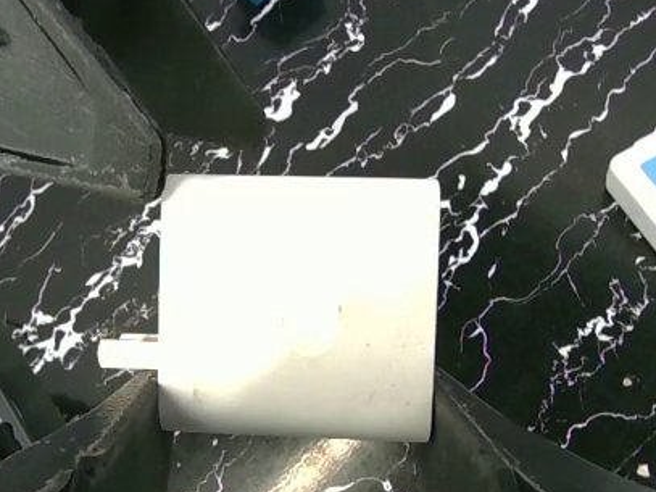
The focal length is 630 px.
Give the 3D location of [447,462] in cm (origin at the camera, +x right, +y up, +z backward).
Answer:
(2.4, -4.3, -12.2)

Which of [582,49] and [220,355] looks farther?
[582,49]

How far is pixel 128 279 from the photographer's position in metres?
0.490

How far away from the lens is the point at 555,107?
44.5 centimetres

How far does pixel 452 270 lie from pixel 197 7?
0.359m

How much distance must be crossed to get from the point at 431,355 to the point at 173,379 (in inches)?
2.04

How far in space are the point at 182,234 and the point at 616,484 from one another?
0.284 ft

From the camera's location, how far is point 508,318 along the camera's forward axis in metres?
0.392

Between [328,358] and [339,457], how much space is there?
0.935 ft

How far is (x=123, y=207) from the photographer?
1.714 feet

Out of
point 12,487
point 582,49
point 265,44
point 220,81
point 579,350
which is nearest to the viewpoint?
point 12,487

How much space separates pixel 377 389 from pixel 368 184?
4.0 cm

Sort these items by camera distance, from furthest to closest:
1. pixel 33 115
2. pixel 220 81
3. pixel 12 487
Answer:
pixel 220 81
pixel 33 115
pixel 12 487

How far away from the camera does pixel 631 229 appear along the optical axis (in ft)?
1.291

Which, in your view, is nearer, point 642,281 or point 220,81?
point 220,81

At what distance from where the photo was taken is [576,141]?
43.0 cm

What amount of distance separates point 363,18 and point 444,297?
0.252 meters

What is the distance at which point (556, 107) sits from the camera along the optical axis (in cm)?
44.4

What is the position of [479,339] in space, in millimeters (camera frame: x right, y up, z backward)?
(94, -58, -392)

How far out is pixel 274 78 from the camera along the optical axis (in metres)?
0.531

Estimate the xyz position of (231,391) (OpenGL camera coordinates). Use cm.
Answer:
(-1.9, -2.9, -12.4)

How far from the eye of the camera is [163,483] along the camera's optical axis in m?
0.134

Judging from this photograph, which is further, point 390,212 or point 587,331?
point 587,331
